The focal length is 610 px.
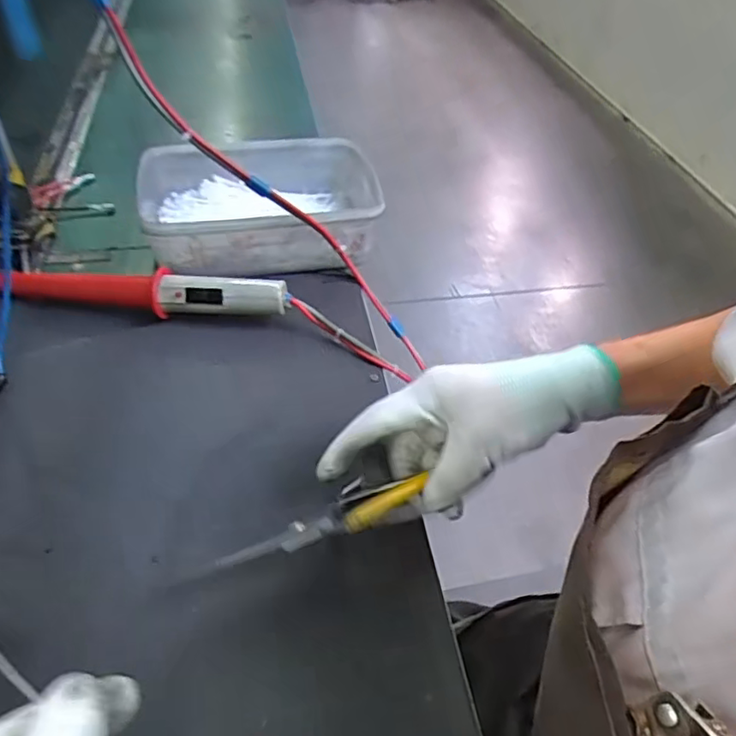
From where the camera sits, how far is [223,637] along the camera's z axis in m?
0.35

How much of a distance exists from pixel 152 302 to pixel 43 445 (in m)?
0.15

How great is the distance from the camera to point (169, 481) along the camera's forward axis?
42.6 centimetres

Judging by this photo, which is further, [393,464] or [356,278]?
[356,278]

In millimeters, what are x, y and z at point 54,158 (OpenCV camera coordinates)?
(-403, -270, 788)

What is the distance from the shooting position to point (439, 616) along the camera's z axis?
35.9 centimetres

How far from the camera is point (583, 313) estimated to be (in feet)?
6.01

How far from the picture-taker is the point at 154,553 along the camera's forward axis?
0.39 meters

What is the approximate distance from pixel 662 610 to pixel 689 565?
0.057ft

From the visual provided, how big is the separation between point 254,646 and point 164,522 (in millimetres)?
105

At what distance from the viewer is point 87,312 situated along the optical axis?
1.790 ft

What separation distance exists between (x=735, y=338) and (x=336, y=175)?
0.50 metres

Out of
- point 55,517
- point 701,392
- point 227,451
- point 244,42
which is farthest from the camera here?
point 244,42

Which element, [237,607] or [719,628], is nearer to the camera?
[719,628]

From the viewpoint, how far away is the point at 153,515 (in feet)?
1.33

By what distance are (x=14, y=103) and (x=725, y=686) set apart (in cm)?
87.2

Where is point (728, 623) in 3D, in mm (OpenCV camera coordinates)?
(108, 76, 183)

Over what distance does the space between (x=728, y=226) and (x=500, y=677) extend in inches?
81.59

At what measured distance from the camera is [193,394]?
18.71 inches

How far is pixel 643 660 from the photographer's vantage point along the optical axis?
0.654 ft

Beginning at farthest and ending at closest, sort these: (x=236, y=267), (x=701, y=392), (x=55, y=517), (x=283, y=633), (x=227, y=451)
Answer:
(x=236, y=267)
(x=227, y=451)
(x=55, y=517)
(x=283, y=633)
(x=701, y=392)

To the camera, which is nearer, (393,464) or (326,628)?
(326,628)

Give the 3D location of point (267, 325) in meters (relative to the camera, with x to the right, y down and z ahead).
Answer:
(-0.086, -0.037, 0.526)
